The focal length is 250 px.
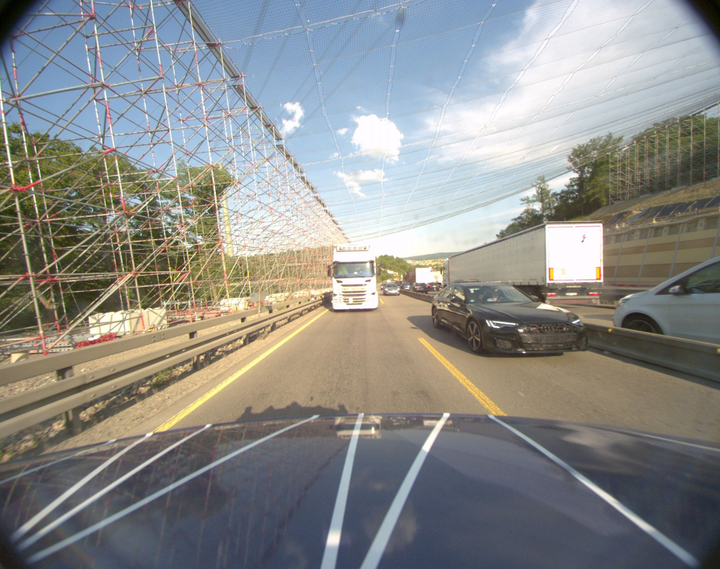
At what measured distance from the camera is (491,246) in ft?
54.9

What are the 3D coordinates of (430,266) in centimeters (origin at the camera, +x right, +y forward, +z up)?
(1234, 4541, 378)

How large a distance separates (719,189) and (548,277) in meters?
78.2

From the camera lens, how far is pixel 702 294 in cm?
421

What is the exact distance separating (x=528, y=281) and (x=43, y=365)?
1783 cm

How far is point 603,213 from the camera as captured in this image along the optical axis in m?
78.0

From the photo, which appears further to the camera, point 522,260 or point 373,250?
point 373,250

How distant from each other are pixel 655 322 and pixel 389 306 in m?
12.7

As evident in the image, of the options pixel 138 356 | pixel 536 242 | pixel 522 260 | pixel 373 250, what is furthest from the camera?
pixel 373 250

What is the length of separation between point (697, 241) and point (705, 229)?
73.9 inches

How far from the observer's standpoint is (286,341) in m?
7.53

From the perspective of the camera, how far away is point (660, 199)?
2471 inches

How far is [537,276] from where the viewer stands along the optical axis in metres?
12.4

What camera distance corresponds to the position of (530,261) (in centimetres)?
1286

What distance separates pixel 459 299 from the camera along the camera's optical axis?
899 cm

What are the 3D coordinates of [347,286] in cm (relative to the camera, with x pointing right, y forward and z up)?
(-72, 1313, 3)

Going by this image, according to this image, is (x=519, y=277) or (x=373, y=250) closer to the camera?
(x=519, y=277)

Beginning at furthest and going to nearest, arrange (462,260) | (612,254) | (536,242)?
(612,254), (462,260), (536,242)

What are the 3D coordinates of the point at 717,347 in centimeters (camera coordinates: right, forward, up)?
(558, 396, -95)

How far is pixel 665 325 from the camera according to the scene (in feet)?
16.1

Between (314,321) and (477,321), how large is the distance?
24.6 ft

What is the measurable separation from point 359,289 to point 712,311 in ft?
35.3
